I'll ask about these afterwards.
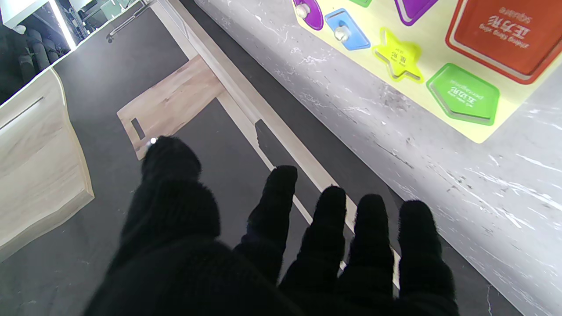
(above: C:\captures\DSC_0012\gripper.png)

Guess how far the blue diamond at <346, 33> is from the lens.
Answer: 211mm
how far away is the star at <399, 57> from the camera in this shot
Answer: 184mm
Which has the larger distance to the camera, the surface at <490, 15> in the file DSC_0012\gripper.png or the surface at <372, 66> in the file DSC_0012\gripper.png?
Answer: the surface at <372, 66> in the file DSC_0012\gripper.png
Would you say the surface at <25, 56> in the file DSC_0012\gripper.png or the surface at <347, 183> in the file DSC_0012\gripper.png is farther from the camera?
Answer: the surface at <25, 56> in the file DSC_0012\gripper.png
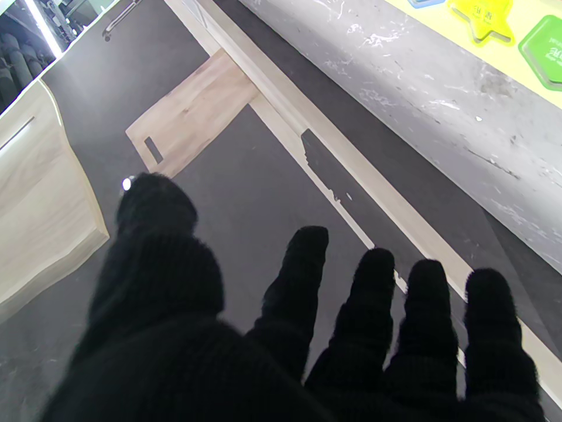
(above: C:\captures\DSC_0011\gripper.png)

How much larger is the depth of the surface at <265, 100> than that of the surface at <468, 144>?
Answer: 337mm
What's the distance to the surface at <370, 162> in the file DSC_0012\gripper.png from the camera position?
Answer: 457mm
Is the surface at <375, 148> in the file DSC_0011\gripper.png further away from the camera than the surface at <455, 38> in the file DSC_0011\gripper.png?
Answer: yes
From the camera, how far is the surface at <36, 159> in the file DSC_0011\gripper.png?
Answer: 782mm
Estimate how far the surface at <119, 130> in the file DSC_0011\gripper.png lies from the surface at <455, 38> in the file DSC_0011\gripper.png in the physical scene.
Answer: 743mm
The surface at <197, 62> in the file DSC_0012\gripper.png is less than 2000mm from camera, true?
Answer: yes
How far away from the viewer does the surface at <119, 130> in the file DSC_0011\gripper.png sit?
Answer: 766mm
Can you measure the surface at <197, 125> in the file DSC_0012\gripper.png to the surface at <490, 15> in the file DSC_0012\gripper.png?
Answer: 637mm
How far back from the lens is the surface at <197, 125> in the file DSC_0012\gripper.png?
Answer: 654mm
